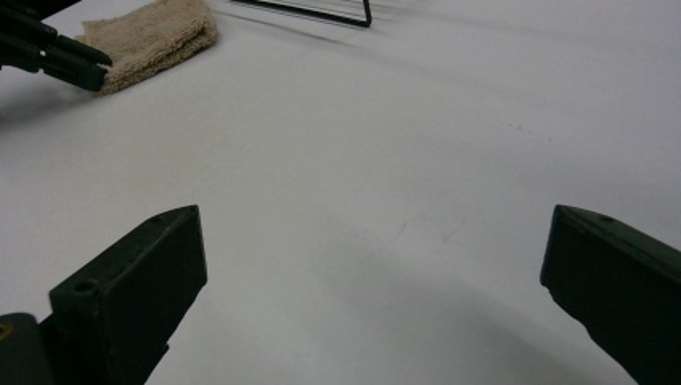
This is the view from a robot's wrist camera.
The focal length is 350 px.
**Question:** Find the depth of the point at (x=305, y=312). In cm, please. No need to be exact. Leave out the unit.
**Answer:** 14

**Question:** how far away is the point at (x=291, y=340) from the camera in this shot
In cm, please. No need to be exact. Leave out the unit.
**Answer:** 13

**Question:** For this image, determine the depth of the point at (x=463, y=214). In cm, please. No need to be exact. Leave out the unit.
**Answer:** 15

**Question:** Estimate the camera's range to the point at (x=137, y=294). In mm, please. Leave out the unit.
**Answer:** 64

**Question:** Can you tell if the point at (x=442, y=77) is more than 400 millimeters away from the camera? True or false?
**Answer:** False

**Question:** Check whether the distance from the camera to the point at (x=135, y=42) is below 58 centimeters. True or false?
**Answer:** True

